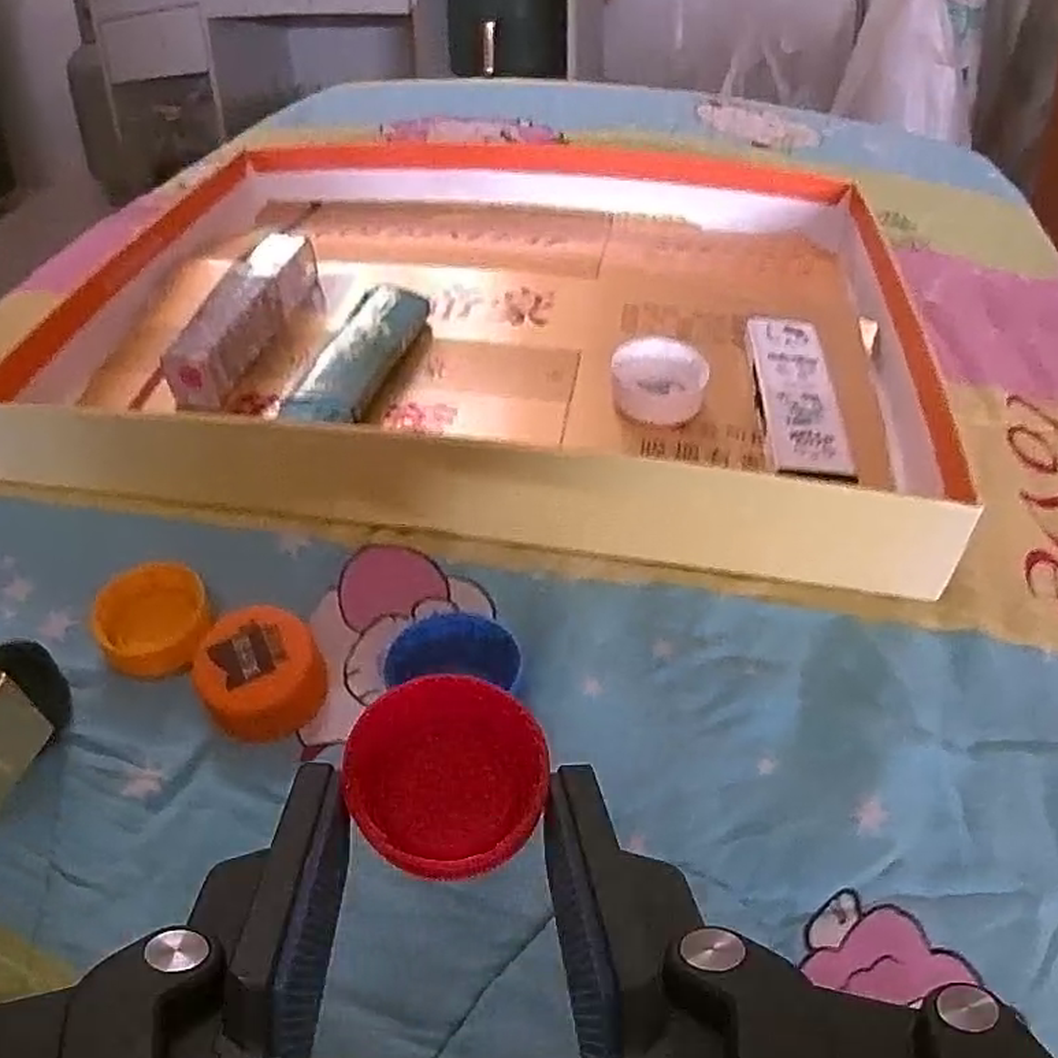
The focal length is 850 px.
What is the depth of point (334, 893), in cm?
10.3
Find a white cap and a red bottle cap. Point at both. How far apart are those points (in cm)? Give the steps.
White cap: at (661, 381), depth ≈ 24.7 cm
Red bottle cap: at (445, 773), depth ≈ 12.3 cm
Gap in the image plane ≈ 10.9 cm
Depth gap = 24.7 - 12.3 = 12.4 cm
Straight-line distance = √(gap in the image plane² + depth gap²) = √(10.9² + 12.4²) = 16.5 cm
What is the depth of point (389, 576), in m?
0.216
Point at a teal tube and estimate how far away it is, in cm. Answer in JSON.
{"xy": [356, 353], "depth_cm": 26.5}
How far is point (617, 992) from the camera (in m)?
0.075
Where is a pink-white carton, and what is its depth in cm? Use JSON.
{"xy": [244, 326], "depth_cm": 27.9}
